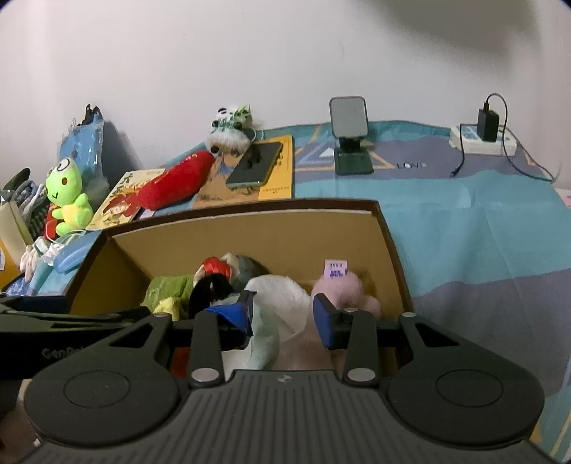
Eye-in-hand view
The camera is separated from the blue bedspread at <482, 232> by 31.0 cm.
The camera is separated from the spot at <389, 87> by 49.0 cm.
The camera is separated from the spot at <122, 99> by 54.3 cm.
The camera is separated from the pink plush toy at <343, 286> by 20.8 cm.
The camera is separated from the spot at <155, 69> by 49.3 cm.
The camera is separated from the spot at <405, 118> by 53.2 cm.
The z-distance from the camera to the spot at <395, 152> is 50.5 cm.
